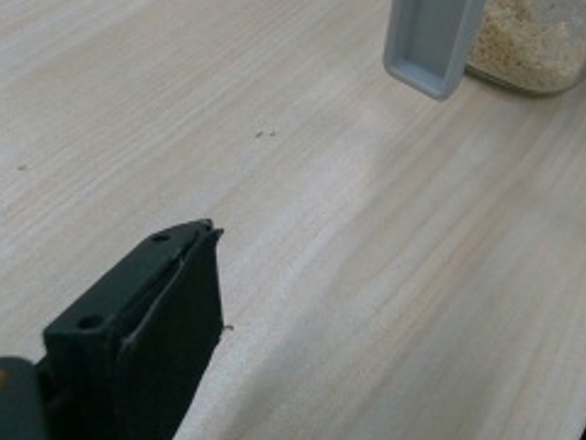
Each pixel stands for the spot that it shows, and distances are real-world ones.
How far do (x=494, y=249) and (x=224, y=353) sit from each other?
76mm

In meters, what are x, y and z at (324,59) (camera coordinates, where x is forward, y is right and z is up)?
(0.182, 0.011, 0.055)

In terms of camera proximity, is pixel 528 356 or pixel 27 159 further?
pixel 27 159

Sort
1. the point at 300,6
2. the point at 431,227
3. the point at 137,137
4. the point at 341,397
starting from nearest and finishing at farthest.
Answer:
the point at 341,397 → the point at 431,227 → the point at 137,137 → the point at 300,6

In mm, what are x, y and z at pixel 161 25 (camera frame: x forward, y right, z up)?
(193, -45, 68)

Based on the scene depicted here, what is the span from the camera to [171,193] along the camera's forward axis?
155 millimetres

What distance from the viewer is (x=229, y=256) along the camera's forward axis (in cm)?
14.4

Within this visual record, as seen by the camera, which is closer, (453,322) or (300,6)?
(453,322)

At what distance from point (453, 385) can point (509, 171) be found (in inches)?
2.71

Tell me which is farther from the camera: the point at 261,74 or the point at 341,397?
the point at 261,74

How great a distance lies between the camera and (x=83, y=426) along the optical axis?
71 millimetres

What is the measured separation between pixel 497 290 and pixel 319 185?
5.8 centimetres

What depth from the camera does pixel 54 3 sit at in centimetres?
20.1

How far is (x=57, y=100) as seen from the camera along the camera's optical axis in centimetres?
17.5

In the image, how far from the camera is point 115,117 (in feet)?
0.560

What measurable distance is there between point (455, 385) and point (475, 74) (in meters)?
0.108

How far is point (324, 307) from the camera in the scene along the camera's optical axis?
135 millimetres

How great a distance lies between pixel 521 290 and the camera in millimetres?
133

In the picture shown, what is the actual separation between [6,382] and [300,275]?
0.262 feet

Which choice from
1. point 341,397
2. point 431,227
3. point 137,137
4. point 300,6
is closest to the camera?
point 341,397

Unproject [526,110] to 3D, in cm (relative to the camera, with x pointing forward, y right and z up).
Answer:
(16.6, 7.8, 3.7)

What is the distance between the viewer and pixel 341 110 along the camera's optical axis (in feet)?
0.555

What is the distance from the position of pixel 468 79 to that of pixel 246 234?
9.4 cm
